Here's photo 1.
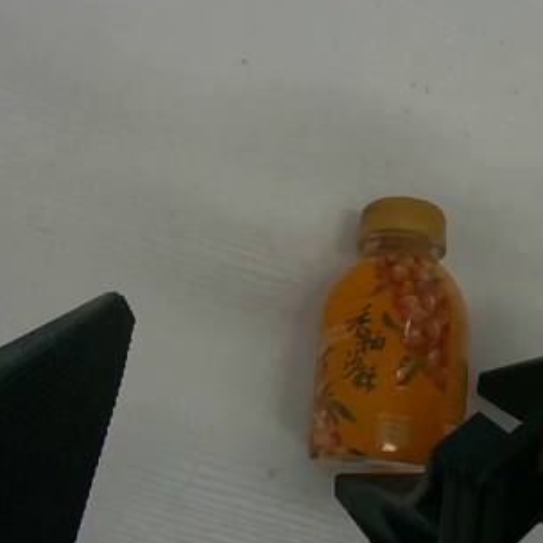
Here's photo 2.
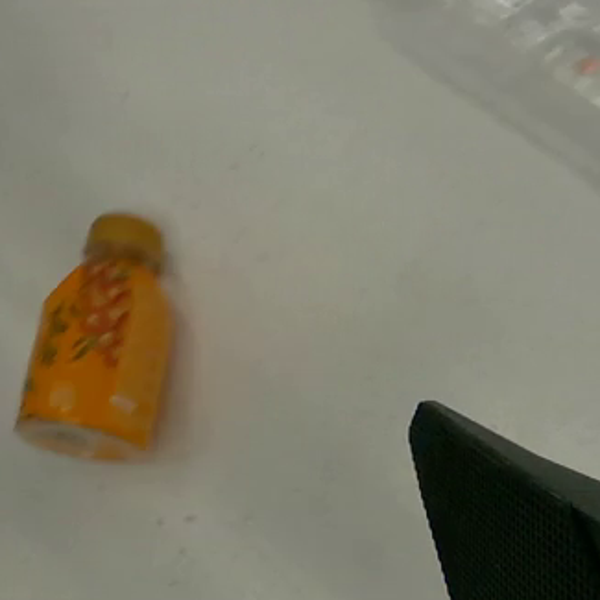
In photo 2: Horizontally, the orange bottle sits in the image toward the left.
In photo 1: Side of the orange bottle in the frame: right.
